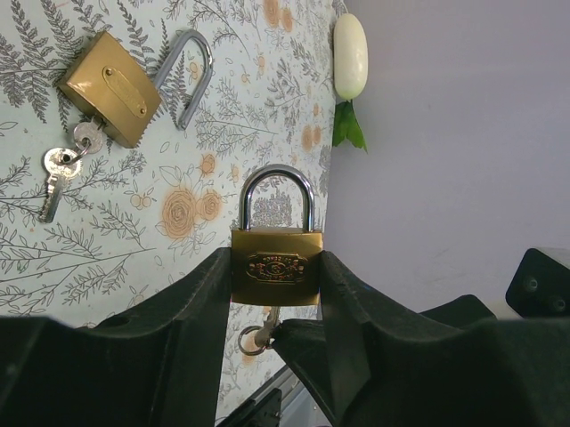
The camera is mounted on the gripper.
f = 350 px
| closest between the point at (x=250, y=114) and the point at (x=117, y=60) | the point at (x=117, y=60) |
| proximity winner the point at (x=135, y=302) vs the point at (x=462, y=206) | the point at (x=135, y=302) |
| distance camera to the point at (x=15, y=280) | 18.9 centimetres |
